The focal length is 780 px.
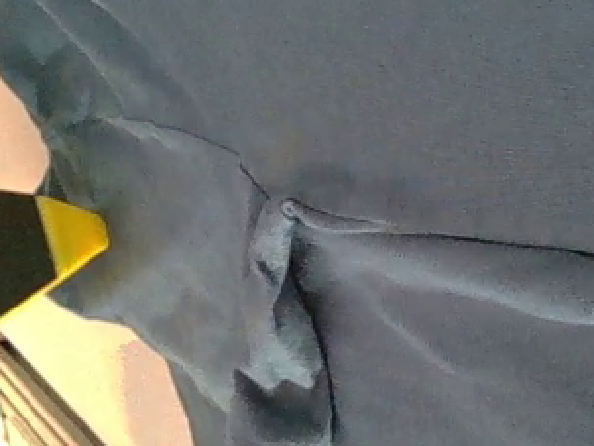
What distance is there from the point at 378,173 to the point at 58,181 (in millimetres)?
236

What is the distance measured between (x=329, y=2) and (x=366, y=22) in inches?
0.63

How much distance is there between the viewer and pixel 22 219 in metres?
0.337

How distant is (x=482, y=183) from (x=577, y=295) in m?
0.037

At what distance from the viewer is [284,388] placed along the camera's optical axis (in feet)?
0.894

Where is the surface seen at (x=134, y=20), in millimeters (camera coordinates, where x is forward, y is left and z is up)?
(298, 59, 74)

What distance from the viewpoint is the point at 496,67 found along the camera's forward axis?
18.0cm

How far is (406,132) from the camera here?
21.0cm

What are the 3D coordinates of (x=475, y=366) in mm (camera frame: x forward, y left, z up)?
(208, -49, -40)

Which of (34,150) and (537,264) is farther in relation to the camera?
(34,150)

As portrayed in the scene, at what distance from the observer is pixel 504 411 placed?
0.667 ft

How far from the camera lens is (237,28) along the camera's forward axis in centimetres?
26.0

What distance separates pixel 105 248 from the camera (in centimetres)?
36.3

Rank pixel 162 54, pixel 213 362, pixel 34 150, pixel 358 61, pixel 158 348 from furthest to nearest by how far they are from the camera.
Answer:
pixel 34 150 → pixel 158 348 → pixel 213 362 → pixel 162 54 → pixel 358 61

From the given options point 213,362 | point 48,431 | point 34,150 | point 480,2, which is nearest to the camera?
point 480,2

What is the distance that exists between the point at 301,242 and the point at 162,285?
0.363 ft

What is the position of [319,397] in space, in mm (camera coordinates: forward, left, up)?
(263, -8, -60)

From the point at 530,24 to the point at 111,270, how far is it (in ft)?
0.857

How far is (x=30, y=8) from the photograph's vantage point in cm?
36.5

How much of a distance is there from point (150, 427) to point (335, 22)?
0.952 feet

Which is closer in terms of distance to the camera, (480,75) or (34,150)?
(480,75)

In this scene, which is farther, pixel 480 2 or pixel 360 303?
pixel 360 303

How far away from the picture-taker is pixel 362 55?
0.216m
